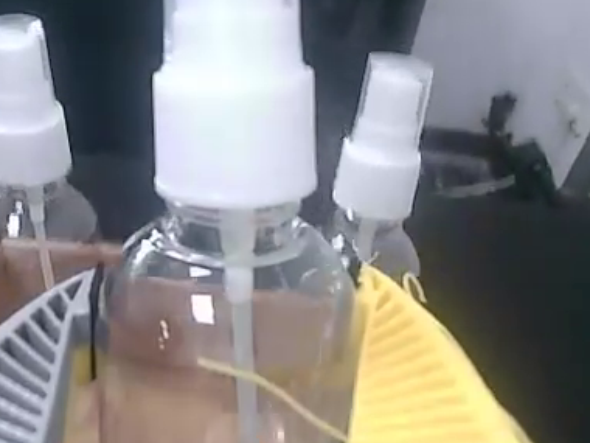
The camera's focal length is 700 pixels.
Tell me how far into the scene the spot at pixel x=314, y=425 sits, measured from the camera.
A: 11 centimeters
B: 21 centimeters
A
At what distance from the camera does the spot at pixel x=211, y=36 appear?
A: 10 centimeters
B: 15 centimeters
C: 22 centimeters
A
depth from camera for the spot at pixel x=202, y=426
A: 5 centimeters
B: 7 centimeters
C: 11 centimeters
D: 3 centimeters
C
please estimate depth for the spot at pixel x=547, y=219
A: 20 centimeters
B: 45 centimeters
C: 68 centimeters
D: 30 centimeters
B
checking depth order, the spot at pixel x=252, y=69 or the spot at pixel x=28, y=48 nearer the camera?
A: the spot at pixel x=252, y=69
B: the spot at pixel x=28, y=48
A
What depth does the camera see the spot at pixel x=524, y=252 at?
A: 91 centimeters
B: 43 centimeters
B
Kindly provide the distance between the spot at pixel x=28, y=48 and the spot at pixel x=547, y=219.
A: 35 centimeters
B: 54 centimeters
A
